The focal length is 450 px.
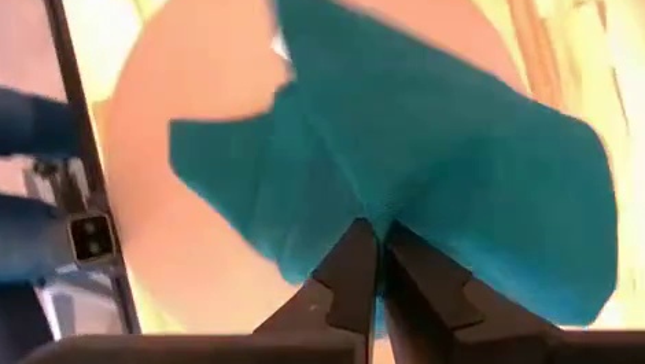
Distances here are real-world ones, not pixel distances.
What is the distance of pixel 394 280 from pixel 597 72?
0.312 m

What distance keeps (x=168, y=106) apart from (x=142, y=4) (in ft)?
0.322

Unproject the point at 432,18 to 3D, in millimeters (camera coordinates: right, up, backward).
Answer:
(87, 129, -341)

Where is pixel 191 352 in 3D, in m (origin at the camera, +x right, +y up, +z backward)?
(-0.010, -0.013, -0.035)

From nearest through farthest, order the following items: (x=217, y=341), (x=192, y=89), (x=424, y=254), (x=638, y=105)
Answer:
(x=217, y=341)
(x=424, y=254)
(x=638, y=105)
(x=192, y=89)

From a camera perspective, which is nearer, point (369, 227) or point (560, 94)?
point (369, 227)

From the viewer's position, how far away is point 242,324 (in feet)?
1.322

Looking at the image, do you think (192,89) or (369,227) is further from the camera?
(192,89)

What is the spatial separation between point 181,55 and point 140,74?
4.6cm

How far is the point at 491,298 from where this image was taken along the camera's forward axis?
0.216ft

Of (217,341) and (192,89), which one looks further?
(192,89)

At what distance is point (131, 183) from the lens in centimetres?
42.4

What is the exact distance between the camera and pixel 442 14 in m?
0.339

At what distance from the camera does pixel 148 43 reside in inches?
16.08

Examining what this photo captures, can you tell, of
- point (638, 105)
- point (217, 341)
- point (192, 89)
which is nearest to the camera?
point (217, 341)

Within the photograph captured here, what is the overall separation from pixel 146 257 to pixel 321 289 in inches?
15.58

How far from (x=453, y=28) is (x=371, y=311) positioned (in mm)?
321

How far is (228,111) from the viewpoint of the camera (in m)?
0.392

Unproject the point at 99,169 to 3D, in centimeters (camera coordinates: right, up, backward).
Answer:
(-21.4, 1.2, -43.2)

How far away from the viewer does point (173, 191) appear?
41.2cm

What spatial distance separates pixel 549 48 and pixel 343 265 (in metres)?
0.315

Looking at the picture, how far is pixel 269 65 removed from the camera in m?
0.379

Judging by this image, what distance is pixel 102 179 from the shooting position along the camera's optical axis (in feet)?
1.416
